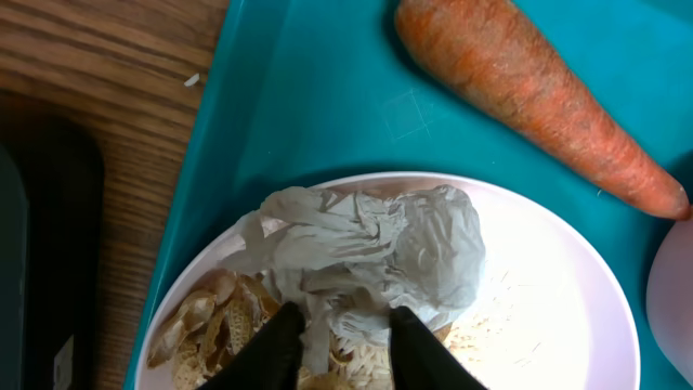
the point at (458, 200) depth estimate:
100 millimetres
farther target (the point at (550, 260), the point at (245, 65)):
The point at (550, 260)
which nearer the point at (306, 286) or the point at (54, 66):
The point at (306, 286)
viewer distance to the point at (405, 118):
125 millimetres
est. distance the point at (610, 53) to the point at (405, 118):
77 millimetres
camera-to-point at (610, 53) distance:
124 millimetres
